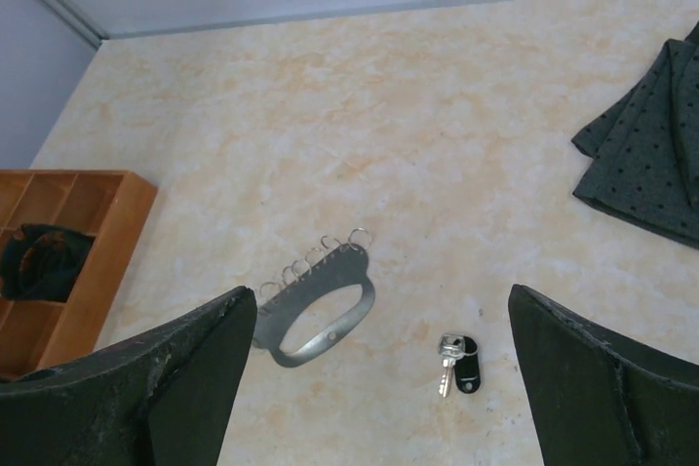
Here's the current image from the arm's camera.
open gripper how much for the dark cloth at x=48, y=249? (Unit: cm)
8.8 centimetres
